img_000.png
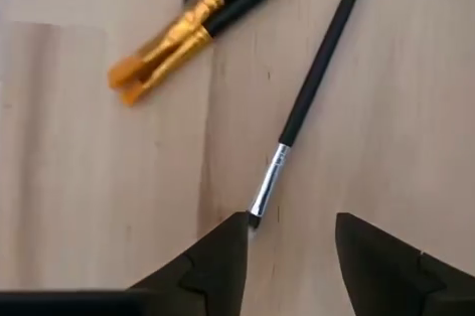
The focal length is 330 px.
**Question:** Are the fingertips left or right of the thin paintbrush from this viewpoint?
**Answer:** left

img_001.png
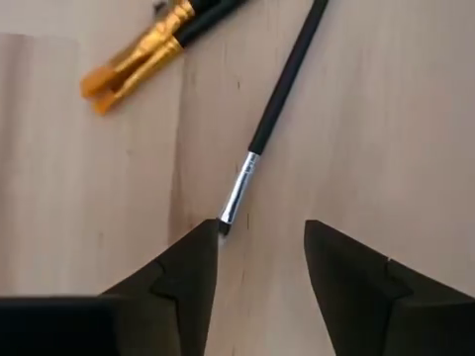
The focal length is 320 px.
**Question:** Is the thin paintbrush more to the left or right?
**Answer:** right

